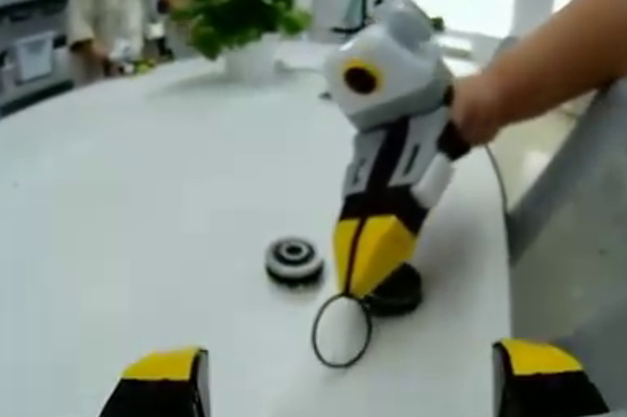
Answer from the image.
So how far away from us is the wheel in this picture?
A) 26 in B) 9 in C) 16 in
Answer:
B) 9 in
